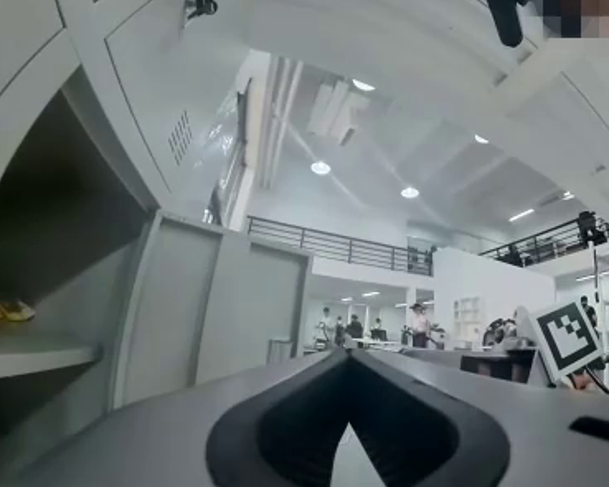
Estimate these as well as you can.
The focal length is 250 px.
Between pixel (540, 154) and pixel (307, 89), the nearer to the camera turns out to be pixel (540, 154).
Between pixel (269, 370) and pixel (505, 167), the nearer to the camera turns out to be pixel (269, 370).
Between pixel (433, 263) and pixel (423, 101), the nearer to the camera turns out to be pixel (423, 101).
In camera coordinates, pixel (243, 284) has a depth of 38 cm.
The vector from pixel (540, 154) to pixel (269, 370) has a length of 258 cm.
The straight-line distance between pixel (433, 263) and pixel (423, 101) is 623 cm.
